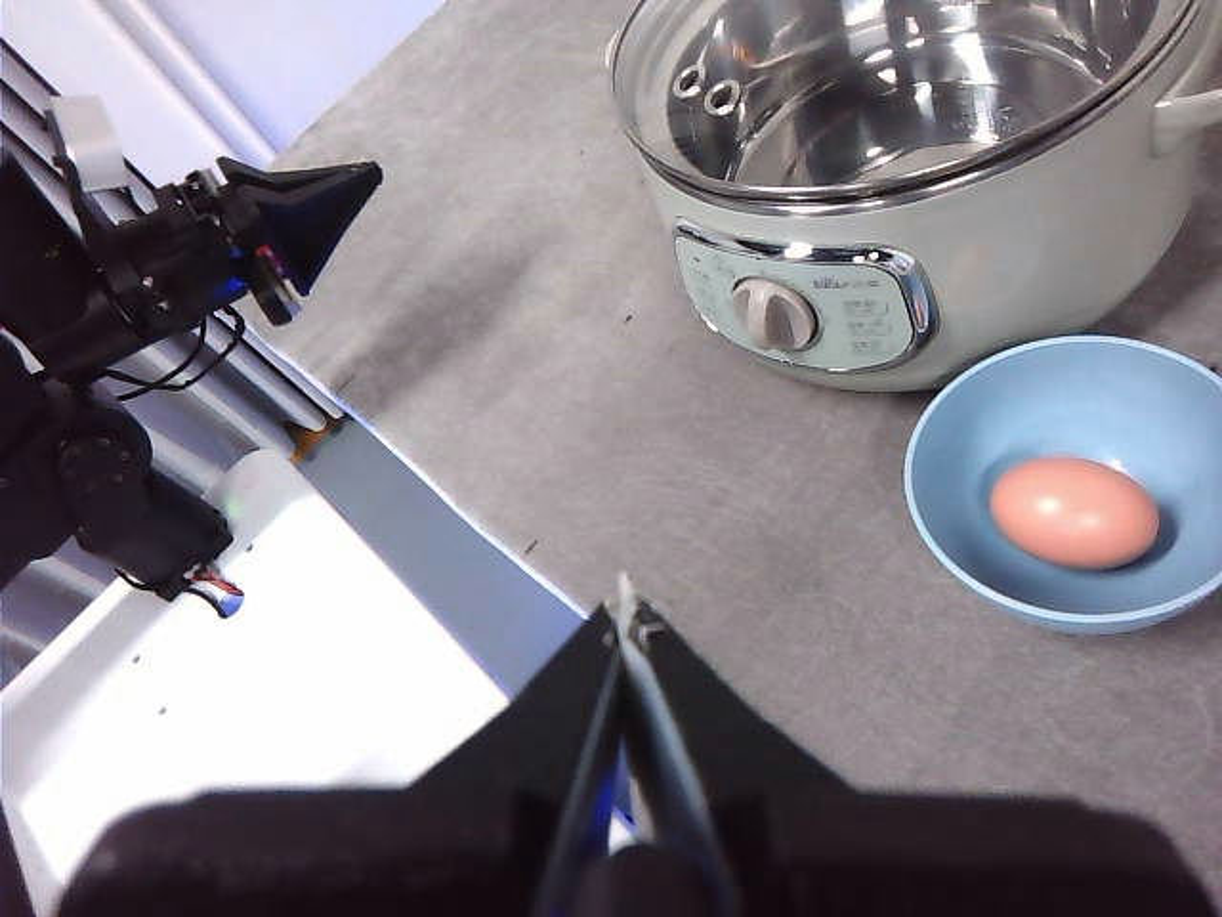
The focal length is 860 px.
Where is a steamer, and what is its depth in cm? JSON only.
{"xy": [1012, 287], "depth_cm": 33.7}
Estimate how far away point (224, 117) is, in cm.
132.7
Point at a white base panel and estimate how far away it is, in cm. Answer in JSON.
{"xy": [287, 667], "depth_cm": 47.9}
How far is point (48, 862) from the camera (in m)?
0.466
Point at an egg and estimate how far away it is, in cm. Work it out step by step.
Pixel: (1075, 511)
Endpoints: (1061, 564), (1087, 460)
Apparent size = √((1087 - 1061)² + (564 - 460)²) = 107 px
Physical size ≈ 4.1 cm
Distance = focal length × physical size / apparent size = 860 × 4.1 / 107 = 33.0 cm
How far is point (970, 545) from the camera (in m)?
0.350
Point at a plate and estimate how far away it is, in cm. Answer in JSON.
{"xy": [984, 413], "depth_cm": 35.8}
